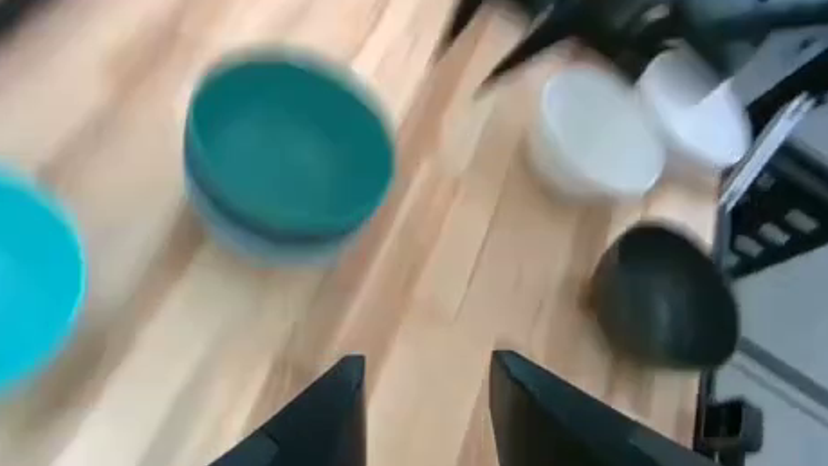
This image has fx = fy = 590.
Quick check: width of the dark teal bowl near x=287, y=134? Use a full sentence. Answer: The width of the dark teal bowl near x=287, y=134 is 14.6 cm.
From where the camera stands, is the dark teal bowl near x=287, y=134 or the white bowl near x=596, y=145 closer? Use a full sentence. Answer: Of the dark teal bowl near x=287, y=134 and the white bowl near x=596, y=145, the shallower in depth is the dark teal bowl.
